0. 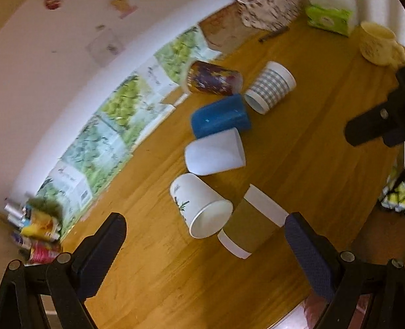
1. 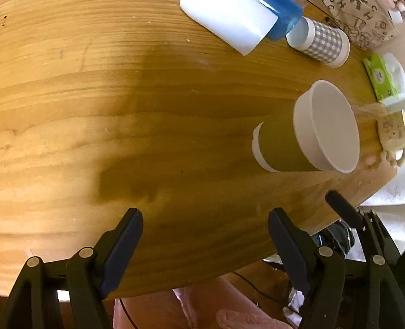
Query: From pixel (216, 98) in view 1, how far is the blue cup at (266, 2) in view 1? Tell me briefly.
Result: Approximately 0.137 m.
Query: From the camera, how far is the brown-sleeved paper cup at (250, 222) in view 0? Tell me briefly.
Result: Roughly 0.235 m from the viewpoint.
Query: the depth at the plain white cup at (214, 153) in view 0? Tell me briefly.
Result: 0.312 m, roughly.
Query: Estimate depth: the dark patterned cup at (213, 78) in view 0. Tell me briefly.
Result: About 0.386 m.
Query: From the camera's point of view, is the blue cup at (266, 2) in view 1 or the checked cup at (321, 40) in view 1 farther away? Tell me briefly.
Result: Farther: the checked cup
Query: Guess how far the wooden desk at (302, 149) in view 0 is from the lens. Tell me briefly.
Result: I'd estimate 0.309 m.
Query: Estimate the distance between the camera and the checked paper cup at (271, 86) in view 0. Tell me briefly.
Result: Its depth is about 0.323 m.
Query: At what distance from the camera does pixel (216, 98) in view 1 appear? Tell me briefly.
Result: 0.182 m.
